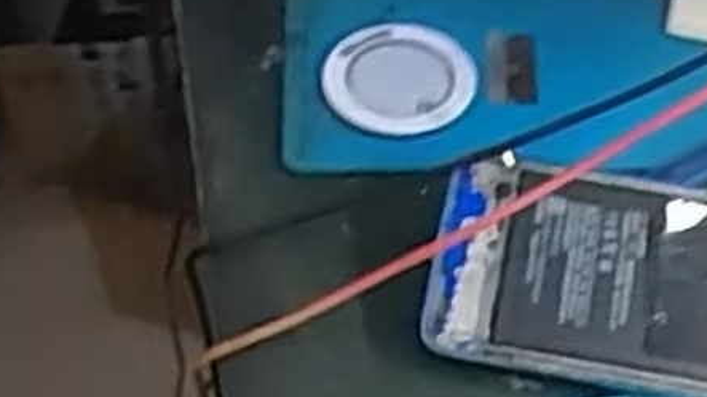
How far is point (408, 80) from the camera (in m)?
0.477
